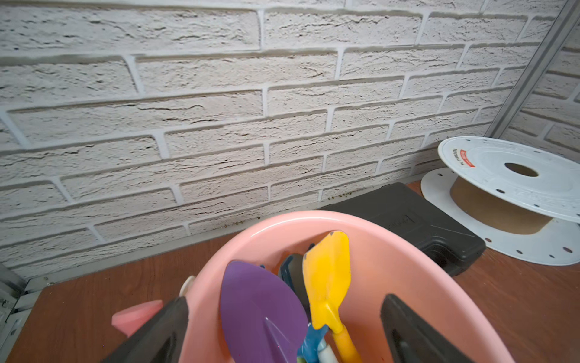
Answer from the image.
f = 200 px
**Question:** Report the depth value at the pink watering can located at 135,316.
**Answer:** 8.1 in.

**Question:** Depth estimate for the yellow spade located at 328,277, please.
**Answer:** 7.4 in.

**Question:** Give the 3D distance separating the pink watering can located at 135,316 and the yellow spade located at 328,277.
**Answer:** 7.8 in.

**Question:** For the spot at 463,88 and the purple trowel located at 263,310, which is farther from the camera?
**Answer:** The spot at 463,88.

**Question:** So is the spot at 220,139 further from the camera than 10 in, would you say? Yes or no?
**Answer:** Yes.

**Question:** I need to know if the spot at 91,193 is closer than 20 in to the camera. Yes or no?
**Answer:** Yes.

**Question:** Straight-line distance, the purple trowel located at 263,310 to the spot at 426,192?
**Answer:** 20.8 in.

